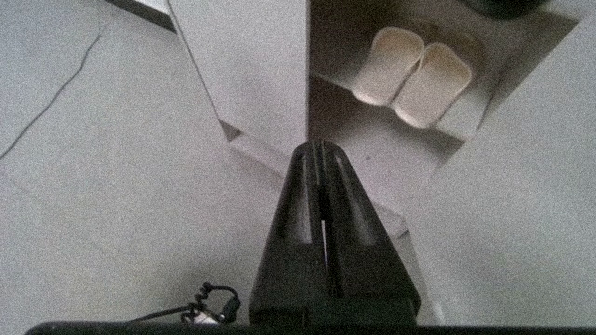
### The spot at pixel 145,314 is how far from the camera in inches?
29.2 inches

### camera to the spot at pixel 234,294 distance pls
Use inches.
28.6 inches

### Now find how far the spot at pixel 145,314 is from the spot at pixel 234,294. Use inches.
9.0 inches

